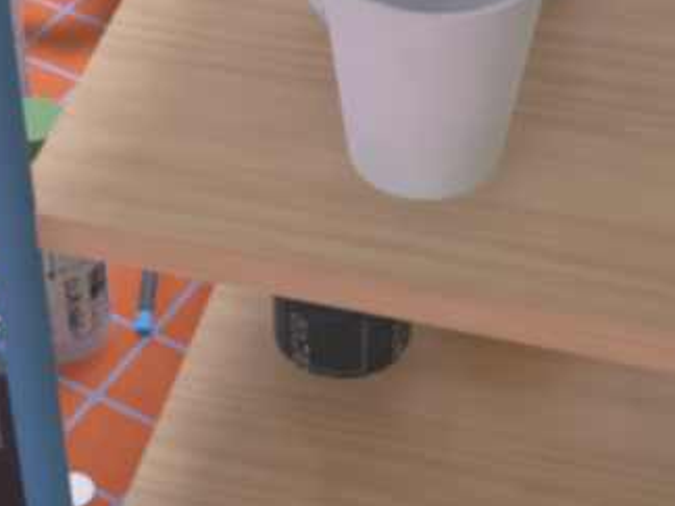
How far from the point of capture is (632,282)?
0.668m

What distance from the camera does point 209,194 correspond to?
27.41 inches

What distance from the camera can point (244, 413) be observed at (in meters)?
0.951

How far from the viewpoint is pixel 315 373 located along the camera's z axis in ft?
3.154

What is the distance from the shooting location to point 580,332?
663 mm

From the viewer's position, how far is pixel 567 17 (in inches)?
30.18

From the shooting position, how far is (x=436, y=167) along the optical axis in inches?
26.86

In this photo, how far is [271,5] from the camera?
771 mm

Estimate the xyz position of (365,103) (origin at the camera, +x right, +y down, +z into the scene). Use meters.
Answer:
(0.009, -0.049, 0.669)

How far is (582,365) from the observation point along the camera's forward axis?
974 mm
